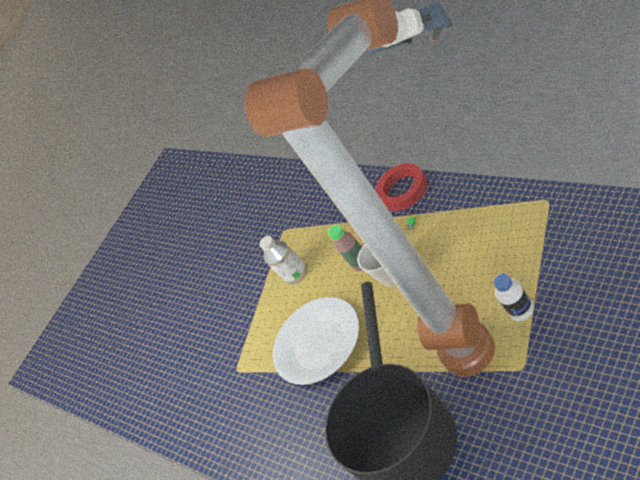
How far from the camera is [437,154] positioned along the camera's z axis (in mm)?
2928

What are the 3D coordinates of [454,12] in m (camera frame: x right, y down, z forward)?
(0.510, -0.863, 3.333)

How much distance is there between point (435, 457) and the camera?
1.438m

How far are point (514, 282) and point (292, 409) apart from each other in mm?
508

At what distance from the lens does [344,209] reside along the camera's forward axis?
50.56 inches

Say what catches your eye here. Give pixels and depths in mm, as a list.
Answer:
- plate [315, 340]: 1790 mm

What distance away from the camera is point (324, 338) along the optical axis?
178.1 cm

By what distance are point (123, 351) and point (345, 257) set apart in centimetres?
63.2

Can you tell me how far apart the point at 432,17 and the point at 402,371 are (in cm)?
60.3

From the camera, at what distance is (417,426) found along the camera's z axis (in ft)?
5.080

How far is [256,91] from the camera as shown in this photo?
116.0 centimetres

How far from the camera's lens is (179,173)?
7.917 ft

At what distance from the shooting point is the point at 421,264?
139.7cm

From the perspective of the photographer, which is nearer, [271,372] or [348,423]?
[348,423]

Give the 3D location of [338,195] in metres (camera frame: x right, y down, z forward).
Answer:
(0.027, -0.064, 1.260)

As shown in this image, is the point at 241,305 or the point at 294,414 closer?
the point at 294,414

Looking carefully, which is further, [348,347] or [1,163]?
[1,163]

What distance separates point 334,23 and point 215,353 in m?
0.854
